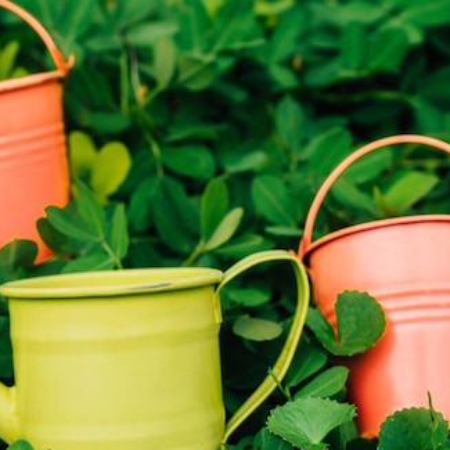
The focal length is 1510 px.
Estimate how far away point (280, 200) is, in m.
0.61
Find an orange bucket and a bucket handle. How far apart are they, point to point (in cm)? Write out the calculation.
Orange bucket: at (421, 301), depth ≈ 55.3 cm
Bucket handle: at (406, 140), depth ≈ 57.7 cm
Difference across the image ≈ 6.1 cm
Depth difference = 57.7 - 55.3 = 2.4 cm
Total distance = sqrt(difference across the image^2 + depth difference^2) = sqrt(6.1^2 + 2.4^2) = 6.6 cm
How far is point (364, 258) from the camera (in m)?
0.56
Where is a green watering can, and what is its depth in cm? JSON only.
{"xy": [94, 374], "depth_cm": 50.6}
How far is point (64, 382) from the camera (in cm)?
50.9
